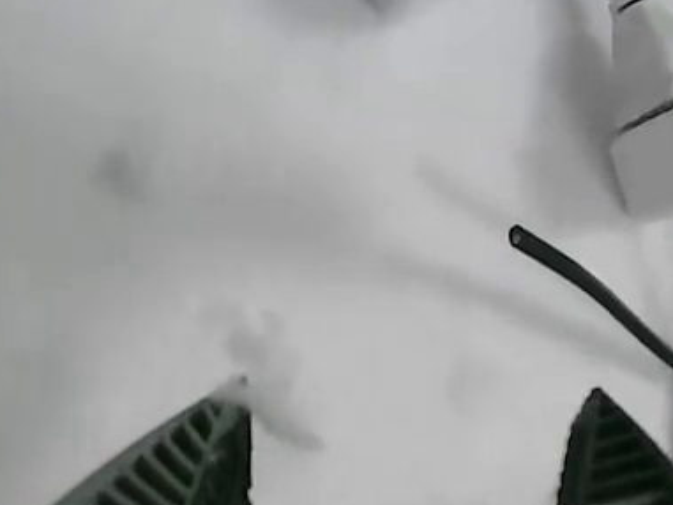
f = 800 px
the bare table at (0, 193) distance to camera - 14.4 centimeters
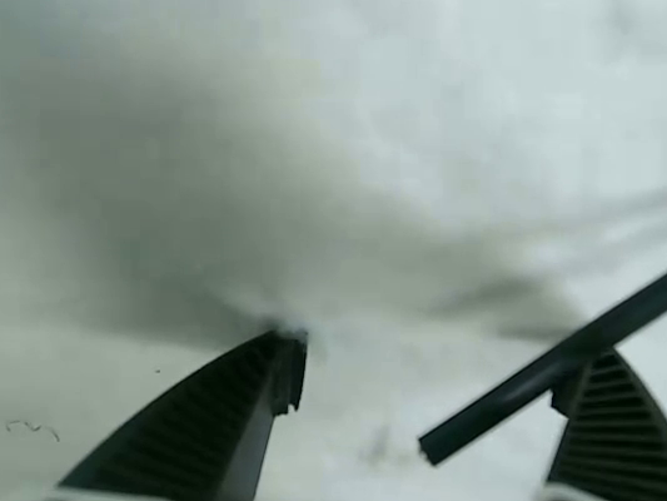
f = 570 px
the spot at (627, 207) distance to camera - 13.3 centimeters
